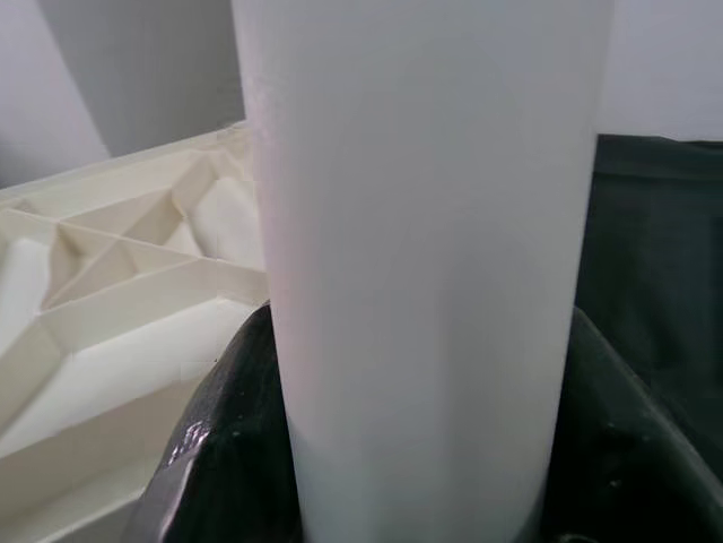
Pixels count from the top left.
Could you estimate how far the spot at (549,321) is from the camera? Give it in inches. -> That's 2.2 inches.
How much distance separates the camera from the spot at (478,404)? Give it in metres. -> About 0.054 metres.
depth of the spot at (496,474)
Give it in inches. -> That's 2.2 inches.
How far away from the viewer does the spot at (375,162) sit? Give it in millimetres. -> 51 millimetres.
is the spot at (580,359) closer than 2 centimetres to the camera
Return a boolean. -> false
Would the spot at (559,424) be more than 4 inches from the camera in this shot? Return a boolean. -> false
